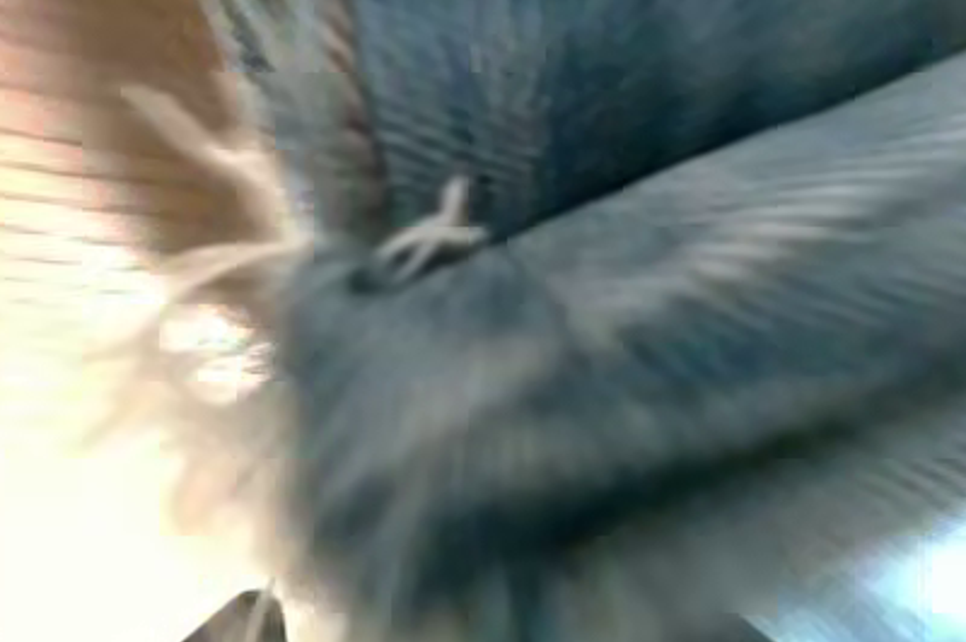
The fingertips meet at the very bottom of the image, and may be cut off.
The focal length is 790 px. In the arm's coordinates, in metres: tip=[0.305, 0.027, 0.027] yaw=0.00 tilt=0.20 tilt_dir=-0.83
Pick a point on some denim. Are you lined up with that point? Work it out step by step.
Denim: at (851, 278)
Spot straight below the gripper: (445, 480)
Offset right in the image ≈ 0.059 m
Offset up in the image ≈ 0.028 m
Image right, in the arm's axes = (cos(yaw), sin(yaw)) = (cos(0.00), sin(0.00)) = (1.000, 0.000)
Image up, in the arm's axes = (-sin(yaw), cos(yaw)) = (0.000, 1.000)
Move = offset right · image right + offset up · image up = 0.059 · (1.000, 0.000) + 0.028 · (0.000, 1.000) = (0.059, 0.028) m
Goal = tip + move = (0.305, 0.027) + (0.059, 0.028) = (0.364, 0.055) m
Distance to move = √(0.059² + 0.028²) = 0.065 m
Lined up (within 0.02 m)? 0.065 ≥ 0.02, so no
